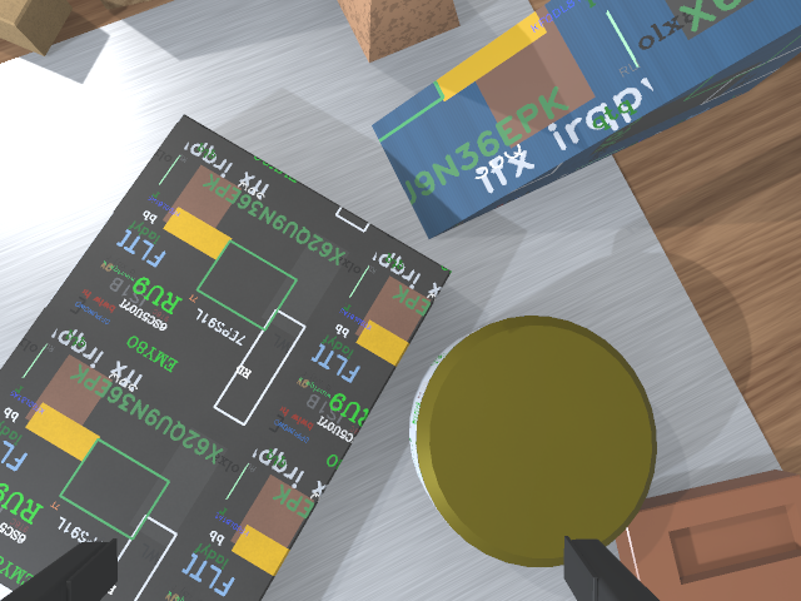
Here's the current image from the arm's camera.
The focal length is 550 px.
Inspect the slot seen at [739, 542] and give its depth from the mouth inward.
0.6 centimetres

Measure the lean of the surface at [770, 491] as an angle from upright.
90°

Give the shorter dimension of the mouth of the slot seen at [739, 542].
1.9 centimetres

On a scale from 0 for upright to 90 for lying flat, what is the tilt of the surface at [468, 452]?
90°

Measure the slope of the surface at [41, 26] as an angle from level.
90°

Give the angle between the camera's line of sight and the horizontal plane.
81°

